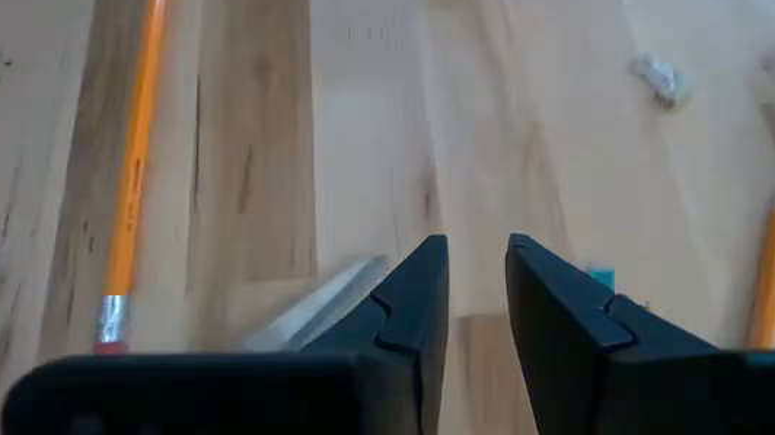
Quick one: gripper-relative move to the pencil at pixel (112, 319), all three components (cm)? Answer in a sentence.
Reaching the pencil at pixel (112, 319) means the fingers travel 11.5cm left, 4.1cm down and 3.0cm forward.
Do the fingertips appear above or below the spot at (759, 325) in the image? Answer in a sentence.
The fingertips appear above the spot at (759, 325) in the image.
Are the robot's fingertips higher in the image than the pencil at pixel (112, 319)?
Yes.
